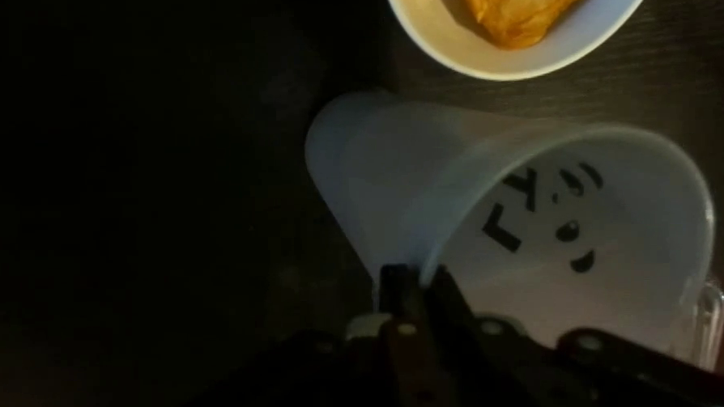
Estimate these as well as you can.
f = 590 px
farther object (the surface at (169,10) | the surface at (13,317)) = The surface at (13,317).
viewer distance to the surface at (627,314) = 20.3 cm.
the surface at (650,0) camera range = 32.0 cm.
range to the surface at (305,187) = 34.2 cm.
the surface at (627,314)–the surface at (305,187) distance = 18.9 cm.
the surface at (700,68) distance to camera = 34.0 cm.
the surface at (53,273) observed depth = 34.6 cm.
